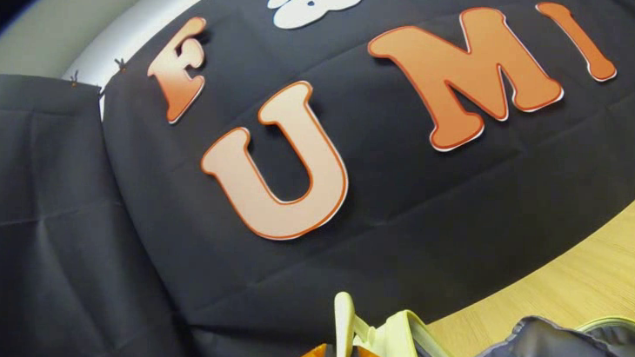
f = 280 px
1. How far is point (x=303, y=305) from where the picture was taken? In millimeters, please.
614 millimeters
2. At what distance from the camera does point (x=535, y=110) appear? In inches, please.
18.8 inches
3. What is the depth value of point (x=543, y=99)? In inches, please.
18.3 inches
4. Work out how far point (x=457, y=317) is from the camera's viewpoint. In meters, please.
0.528 meters
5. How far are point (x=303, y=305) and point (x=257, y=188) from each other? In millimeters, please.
338 millimeters
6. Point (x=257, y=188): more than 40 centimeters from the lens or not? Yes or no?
yes
